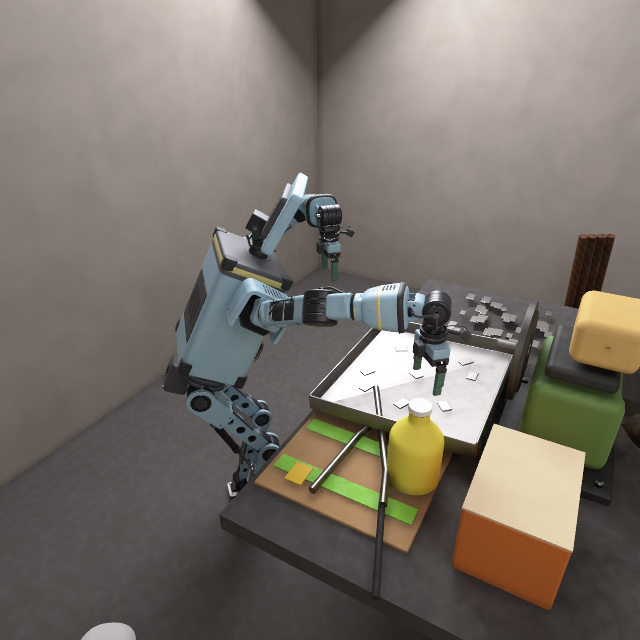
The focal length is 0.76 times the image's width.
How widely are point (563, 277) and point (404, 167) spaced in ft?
4.96

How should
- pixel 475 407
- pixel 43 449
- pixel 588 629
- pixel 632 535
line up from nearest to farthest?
pixel 588 629 < pixel 632 535 < pixel 475 407 < pixel 43 449

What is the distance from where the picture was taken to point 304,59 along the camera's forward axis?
385.9 centimetres

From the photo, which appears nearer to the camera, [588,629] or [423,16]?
[588,629]

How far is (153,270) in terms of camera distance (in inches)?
117.96

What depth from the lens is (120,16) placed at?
242.1cm

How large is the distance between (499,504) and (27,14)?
8.284 ft

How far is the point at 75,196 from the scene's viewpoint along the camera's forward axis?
2435 millimetres

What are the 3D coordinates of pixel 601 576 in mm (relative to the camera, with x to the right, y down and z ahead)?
(714, 651, 1256)

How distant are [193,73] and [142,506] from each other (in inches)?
94.54

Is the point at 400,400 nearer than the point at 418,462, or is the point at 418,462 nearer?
the point at 418,462

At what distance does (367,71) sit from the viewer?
385.6 cm

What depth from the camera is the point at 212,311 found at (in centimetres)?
163.9

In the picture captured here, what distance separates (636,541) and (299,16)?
3.82 meters

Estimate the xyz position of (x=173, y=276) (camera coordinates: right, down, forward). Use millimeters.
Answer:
(-934, -277, 3157)

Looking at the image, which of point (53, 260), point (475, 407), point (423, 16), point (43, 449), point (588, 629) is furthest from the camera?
point (423, 16)

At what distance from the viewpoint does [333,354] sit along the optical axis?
3497mm

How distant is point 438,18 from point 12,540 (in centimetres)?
399.0

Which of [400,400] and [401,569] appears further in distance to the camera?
[400,400]

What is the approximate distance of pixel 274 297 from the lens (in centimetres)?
154.7

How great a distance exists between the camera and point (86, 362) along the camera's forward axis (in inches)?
107.22

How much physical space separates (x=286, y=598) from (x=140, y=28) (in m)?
2.77

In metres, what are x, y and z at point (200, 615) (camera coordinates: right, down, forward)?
(-0.456, 1.129, 1.891)
